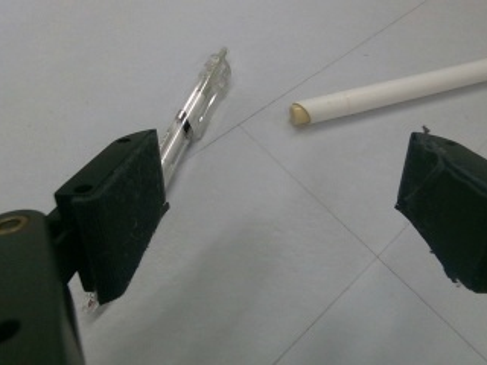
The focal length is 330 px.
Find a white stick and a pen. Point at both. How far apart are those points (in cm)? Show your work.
White stick: at (335, 105), depth ≈ 16.7 cm
Pen: at (189, 125), depth ≈ 16.2 cm
Gap across the image ≈ 7.4 cm
Depth gap = 16.7 - 16.2 = 0.5 cm
Total distance = √(gap across the image² + depth gap²) = √(7.4² + 0.5²) = 7.4 cm
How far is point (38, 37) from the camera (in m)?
0.20
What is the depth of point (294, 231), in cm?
14.4
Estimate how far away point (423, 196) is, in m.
0.09
